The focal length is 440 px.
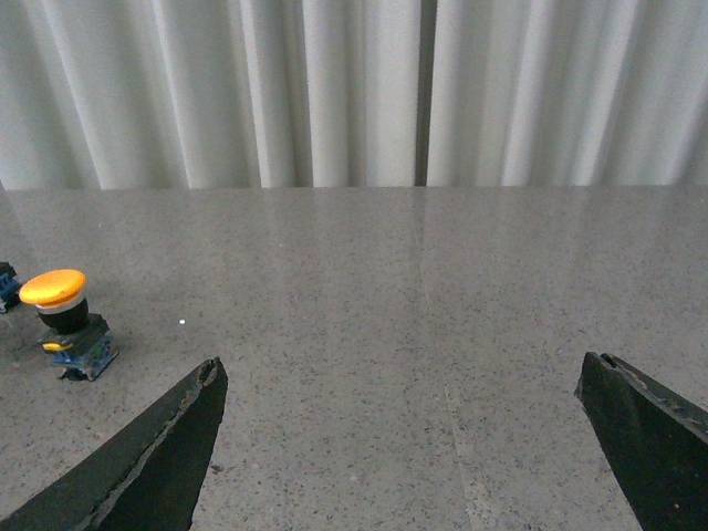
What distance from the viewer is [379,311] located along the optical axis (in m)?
0.401

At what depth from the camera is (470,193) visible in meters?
0.654

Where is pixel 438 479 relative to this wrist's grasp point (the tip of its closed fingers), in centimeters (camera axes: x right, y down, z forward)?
(4.1, 9.9, 15.4)

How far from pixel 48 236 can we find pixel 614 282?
0.657 metres

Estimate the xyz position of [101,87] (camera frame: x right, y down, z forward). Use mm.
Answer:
(-367, -266, 633)

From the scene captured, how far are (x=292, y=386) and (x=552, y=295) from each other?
0.859 feet

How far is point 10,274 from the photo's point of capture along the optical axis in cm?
40.1

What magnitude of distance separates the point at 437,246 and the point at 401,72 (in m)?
0.269

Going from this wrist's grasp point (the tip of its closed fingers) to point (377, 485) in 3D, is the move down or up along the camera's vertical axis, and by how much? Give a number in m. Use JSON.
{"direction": "down", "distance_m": 0.101}

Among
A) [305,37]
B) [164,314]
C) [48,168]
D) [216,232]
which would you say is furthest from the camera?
[48,168]

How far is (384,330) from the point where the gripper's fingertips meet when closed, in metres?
0.278

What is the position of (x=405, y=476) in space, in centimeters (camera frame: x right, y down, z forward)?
(3.0, 12.0, 25.7)

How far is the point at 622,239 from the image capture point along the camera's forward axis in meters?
0.520

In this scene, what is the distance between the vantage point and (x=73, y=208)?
62.7cm

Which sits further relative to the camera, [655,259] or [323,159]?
[323,159]

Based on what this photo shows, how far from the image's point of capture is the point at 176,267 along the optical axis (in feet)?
1.556

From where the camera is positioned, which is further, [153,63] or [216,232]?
[153,63]

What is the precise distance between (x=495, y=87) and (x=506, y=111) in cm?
3.8

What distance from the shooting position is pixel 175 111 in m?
0.640

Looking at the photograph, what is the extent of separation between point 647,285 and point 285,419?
373mm

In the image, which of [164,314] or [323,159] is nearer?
[164,314]

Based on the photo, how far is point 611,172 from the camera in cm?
70.2

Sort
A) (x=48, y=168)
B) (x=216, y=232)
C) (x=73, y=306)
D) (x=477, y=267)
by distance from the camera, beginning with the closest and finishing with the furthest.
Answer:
(x=73, y=306), (x=477, y=267), (x=216, y=232), (x=48, y=168)

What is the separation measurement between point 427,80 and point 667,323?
17.25 inches

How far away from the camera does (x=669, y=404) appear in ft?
0.257

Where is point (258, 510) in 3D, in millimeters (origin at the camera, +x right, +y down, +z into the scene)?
(-53, 131, 239)

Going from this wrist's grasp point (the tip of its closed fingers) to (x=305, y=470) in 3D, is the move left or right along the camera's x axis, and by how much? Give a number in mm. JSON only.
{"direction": "left", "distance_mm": 37}
